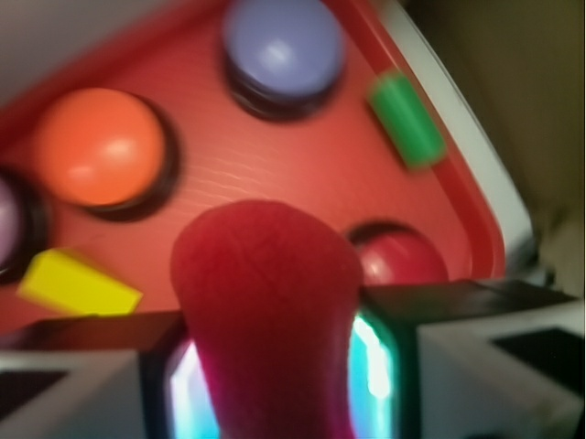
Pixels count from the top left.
Does this frame include the green cylinder block? True or false? True.
Point to any large glossy red dome button. [400, 257]
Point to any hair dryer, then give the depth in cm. Hair dryer not visible.
Looking at this photo, what's the depth of the yellow wedge block? Give it in cm. Roughly is fine. 19 centimeters.
Find an orange dome button. Give the pixel, then the depth in cm. [102, 147], 17 centimeters
